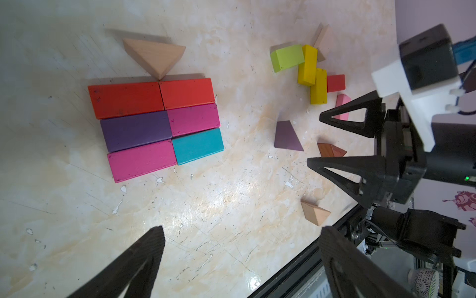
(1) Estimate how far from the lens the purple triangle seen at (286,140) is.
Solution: 259 millimeters
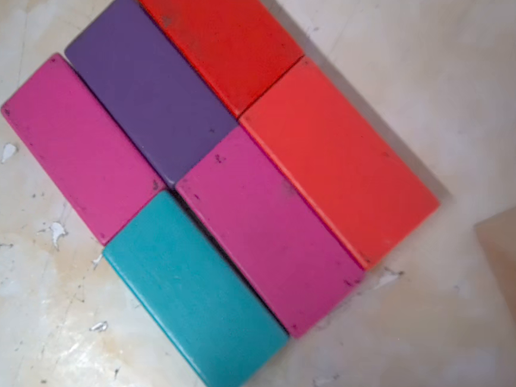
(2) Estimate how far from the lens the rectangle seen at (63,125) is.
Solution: 136 millimeters
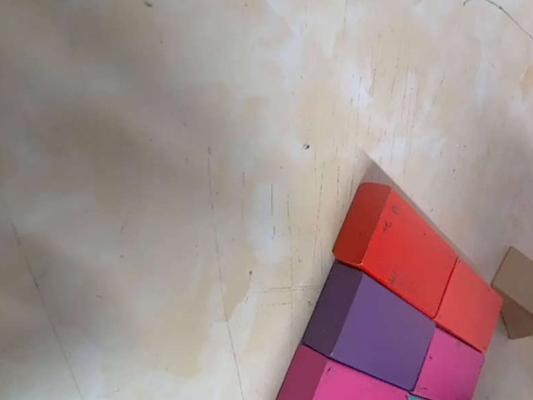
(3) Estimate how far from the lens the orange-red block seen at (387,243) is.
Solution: 164 millimeters
